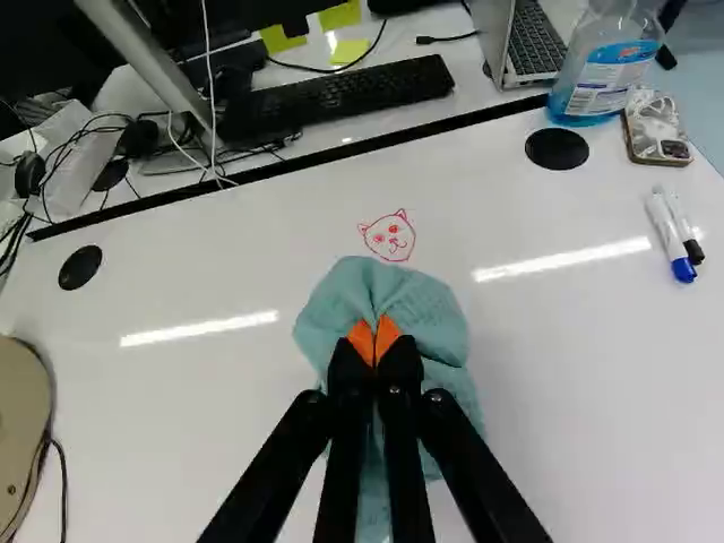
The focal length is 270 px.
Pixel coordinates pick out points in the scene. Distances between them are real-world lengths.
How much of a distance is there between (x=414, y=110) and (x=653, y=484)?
0.598m

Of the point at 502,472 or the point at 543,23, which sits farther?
the point at 543,23

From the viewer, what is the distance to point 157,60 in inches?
14.95

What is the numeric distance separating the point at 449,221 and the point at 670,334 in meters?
0.283

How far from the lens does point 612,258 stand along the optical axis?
33.6 cm

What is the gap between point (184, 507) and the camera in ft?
0.965

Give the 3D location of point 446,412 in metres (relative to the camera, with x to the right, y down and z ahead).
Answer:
(0.032, 0.056, 0.116)

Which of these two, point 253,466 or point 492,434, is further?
point 492,434

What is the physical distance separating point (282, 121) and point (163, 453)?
1.788 feet

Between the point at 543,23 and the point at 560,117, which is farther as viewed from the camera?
the point at 543,23

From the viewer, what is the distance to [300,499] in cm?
28.1

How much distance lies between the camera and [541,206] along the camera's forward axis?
38.2 cm

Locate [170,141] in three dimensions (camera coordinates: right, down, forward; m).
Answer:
(-0.392, -0.273, 0.519)

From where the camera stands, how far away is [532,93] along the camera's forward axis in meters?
0.465

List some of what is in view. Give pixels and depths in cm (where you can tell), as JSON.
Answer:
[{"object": "keyboard", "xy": [339, 100], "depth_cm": 49.5}, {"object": "towel", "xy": [436, 317]}]

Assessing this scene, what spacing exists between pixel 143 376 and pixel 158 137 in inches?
18.21

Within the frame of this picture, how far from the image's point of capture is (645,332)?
0.297m

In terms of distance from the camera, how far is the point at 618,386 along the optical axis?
280 mm
